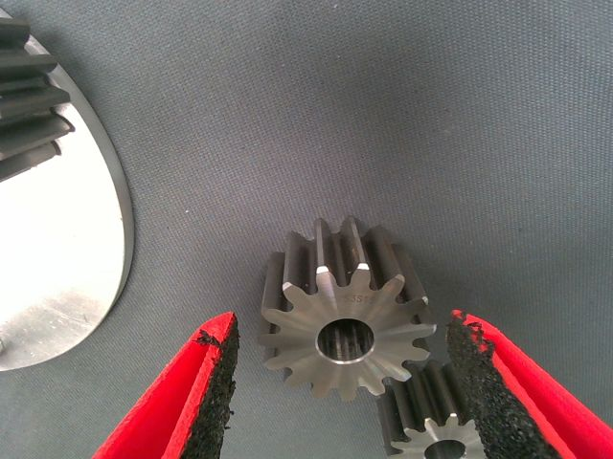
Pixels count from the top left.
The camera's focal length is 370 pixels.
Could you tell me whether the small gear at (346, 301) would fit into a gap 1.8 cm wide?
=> No
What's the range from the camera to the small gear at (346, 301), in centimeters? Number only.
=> 8.9
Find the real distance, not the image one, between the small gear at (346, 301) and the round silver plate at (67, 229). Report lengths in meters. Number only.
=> 0.082
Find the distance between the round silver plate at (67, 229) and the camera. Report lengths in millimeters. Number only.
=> 105
